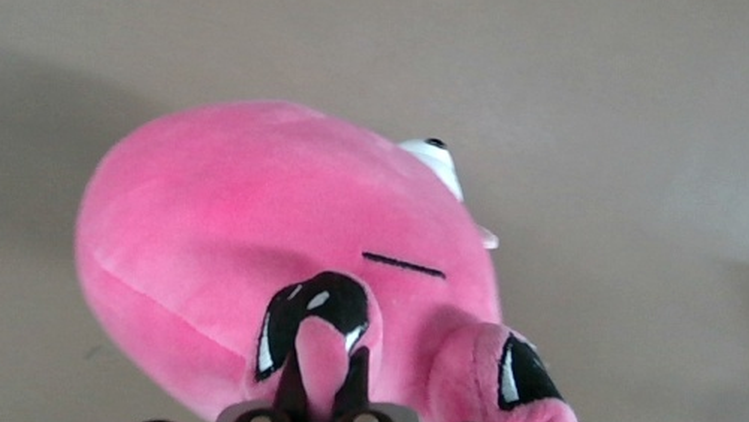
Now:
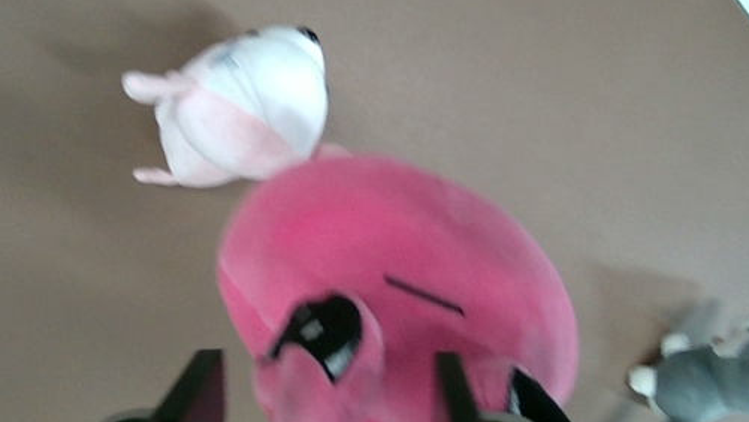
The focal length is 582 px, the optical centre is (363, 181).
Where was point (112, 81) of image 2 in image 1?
hidden
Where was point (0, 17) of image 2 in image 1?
hidden
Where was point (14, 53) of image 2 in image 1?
hidden
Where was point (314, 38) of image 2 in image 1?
[441, 144]
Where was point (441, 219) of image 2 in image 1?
moved
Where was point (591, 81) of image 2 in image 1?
[686, 94]
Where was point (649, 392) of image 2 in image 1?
out of view
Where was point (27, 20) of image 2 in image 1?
hidden
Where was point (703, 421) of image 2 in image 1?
out of view
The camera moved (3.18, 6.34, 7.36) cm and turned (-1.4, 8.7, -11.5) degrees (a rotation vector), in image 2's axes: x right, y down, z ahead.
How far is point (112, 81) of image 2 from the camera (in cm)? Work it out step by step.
Same point in image 1: hidden, so can't triangulate
Depth by eye ~ 48.2 cm
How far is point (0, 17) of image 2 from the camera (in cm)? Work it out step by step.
Same point in image 1: hidden, so can't triangulate
Depth by eye ~ 44.0 cm
